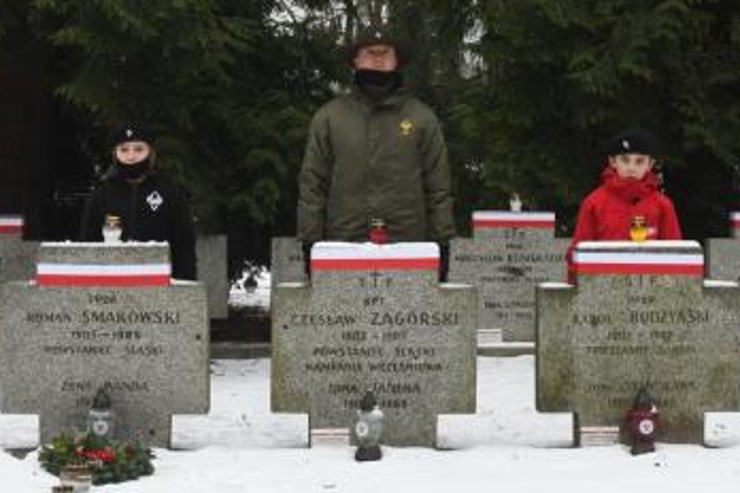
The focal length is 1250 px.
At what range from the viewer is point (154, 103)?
1067 cm

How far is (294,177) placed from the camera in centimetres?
1129

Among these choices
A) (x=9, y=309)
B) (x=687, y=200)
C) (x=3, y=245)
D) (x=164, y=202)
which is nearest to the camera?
(x=9, y=309)

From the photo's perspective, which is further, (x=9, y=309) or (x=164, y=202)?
(x=164, y=202)

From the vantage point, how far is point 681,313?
722 centimetres

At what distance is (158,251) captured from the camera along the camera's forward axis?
22.8 ft

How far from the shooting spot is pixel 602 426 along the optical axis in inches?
283

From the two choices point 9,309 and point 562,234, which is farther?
point 562,234

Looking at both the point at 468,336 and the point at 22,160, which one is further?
the point at 22,160

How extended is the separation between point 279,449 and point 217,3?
16.4 ft

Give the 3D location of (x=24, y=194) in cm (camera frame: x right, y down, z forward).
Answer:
(-340, -52, 1213)

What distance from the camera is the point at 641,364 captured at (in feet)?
23.6

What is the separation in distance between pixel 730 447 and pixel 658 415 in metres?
0.45

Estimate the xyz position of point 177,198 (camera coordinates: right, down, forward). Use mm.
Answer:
(-1282, -320, 8285)

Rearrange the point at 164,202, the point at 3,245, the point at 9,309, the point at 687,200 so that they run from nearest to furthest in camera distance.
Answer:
the point at 9,309 < the point at 164,202 < the point at 3,245 < the point at 687,200

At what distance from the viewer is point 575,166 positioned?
42.1ft

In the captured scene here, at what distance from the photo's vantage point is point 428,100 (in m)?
16.6

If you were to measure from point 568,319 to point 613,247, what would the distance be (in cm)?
48

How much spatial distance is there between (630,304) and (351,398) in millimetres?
1660

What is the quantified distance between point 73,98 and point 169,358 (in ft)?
13.4

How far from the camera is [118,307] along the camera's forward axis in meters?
6.92

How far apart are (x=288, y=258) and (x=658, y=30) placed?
13.1 ft

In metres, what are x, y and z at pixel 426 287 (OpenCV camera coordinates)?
(0.31, 0.23, 7.09)
